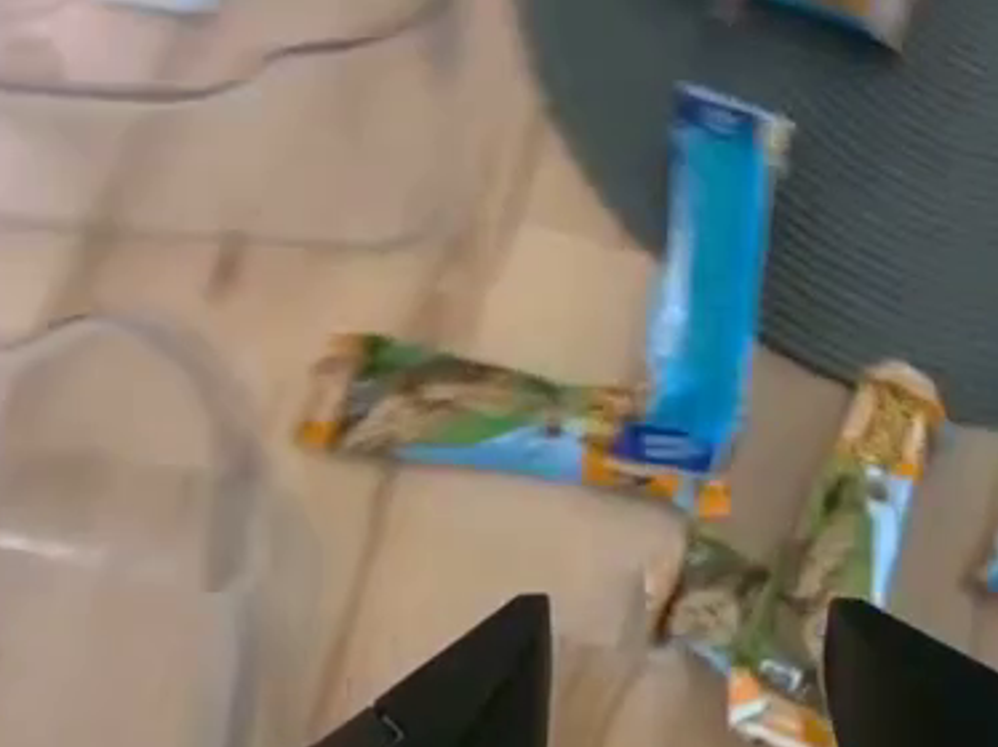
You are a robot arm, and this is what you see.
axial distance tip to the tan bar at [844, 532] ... 0.131 m
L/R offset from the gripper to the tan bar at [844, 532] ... Right 0.056 m
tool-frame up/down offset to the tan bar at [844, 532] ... Down 0.042 m
